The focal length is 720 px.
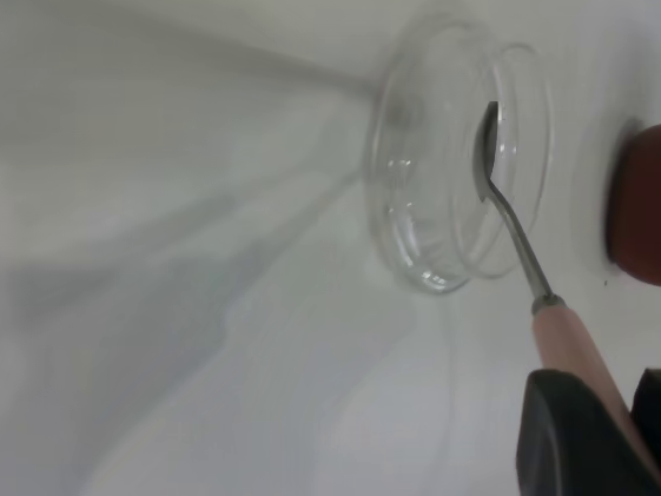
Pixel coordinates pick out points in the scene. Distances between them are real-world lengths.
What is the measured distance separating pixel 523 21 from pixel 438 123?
0.250ft

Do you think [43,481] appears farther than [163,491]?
No

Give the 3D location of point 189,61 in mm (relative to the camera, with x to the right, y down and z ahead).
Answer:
(-31, -41, 160)

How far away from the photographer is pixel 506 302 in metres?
0.317

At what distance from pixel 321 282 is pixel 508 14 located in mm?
141

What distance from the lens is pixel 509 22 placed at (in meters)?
0.281

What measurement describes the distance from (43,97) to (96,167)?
0.017 m

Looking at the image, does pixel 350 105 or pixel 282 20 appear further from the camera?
pixel 350 105

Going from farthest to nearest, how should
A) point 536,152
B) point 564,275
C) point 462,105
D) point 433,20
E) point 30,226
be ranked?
point 564,275, point 536,152, point 462,105, point 433,20, point 30,226

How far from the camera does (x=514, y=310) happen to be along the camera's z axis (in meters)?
0.326

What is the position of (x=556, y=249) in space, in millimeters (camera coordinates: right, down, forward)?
(111, 1, 356)

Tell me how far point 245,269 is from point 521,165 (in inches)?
6.63

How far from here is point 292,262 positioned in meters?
0.197

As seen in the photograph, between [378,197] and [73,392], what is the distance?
113mm

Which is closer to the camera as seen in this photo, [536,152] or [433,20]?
[433,20]

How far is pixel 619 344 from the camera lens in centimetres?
47.2

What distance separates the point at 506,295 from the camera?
1.038 feet

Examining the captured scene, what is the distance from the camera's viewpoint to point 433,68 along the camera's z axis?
0.790ft

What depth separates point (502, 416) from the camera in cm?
33.2

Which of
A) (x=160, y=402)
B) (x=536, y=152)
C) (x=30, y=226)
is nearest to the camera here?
(x=30, y=226)

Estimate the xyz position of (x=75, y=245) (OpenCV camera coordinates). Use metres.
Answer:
(-0.050, 0.000, 0.143)

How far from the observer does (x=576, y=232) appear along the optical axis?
0.376m

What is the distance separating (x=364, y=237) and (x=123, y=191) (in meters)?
0.090
